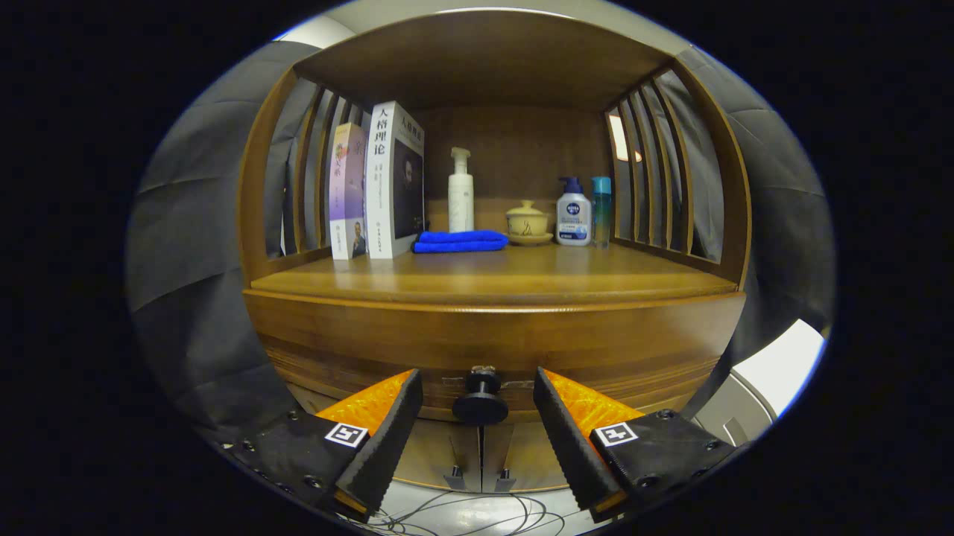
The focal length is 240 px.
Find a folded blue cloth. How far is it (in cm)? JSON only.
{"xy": [460, 240], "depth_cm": 34.5}
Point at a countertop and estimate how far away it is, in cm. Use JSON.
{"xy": [492, 283], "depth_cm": 19.3}
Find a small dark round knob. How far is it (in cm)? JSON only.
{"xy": [481, 402], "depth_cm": 12.3}
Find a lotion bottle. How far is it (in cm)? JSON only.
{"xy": [573, 212], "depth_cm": 38.8}
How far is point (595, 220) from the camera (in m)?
0.38
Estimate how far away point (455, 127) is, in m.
0.44
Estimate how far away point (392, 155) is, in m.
0.28
